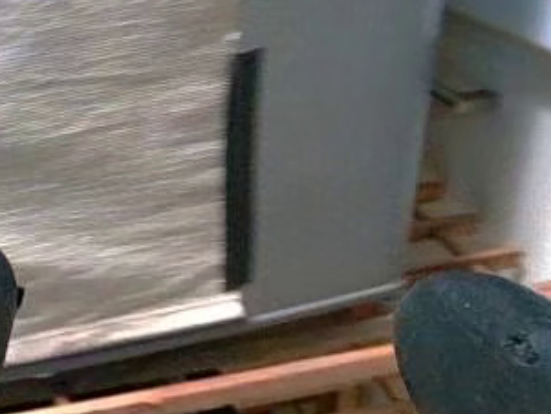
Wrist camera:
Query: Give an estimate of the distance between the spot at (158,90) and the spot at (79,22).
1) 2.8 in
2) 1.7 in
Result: 2) 1.7 in
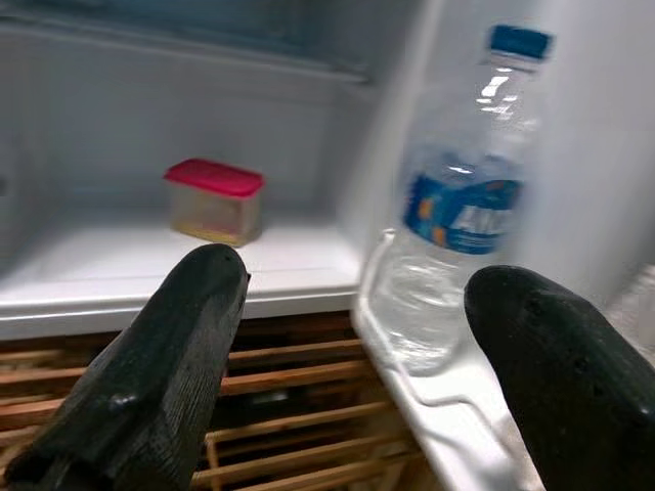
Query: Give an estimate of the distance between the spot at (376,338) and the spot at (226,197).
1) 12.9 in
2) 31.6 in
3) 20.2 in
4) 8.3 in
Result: 4) 8.3 in
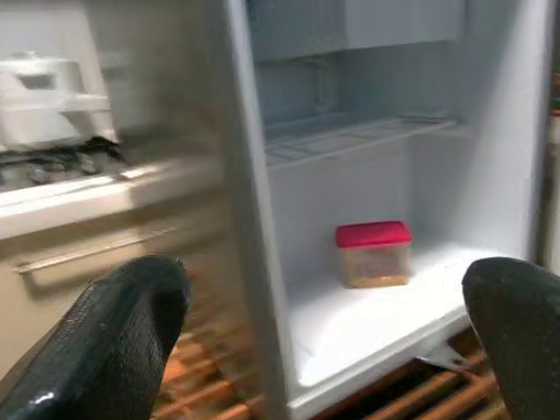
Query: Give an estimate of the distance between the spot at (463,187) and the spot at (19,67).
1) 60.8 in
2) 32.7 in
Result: 2) 32.7 in
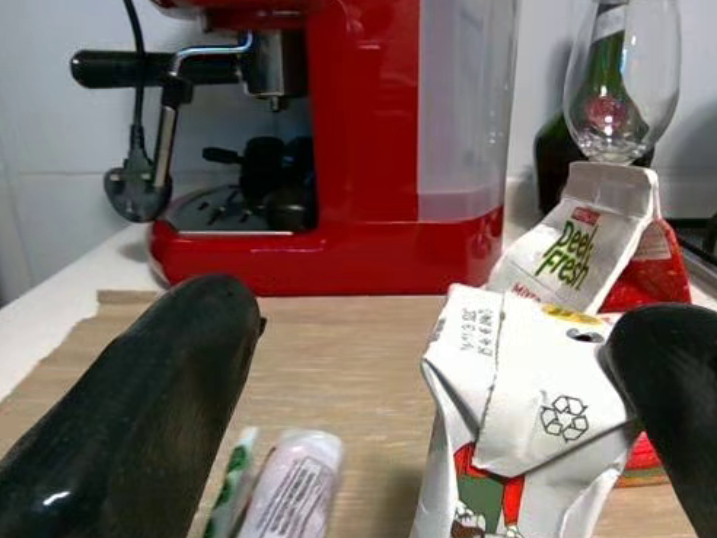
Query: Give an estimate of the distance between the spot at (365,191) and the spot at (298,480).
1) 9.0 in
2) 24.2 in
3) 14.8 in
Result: 1) 9.0 in
